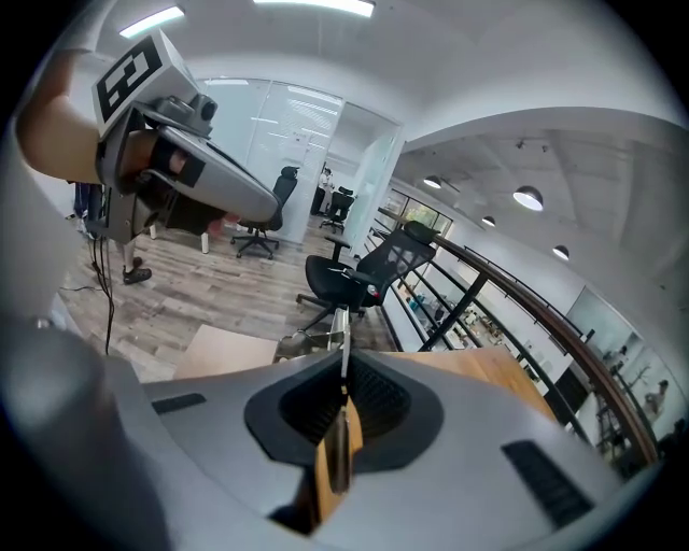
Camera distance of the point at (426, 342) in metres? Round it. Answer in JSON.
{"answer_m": 1.2}
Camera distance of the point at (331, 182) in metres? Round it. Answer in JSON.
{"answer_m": 4.6}
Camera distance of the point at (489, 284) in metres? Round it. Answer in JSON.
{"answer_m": 4.4}
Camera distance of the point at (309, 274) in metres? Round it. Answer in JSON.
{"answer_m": 1.1}
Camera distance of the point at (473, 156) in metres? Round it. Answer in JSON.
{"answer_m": 3.1}
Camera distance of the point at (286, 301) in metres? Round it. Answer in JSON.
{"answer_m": 1.4}
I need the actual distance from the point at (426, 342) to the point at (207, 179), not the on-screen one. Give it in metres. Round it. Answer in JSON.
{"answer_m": 1.5}
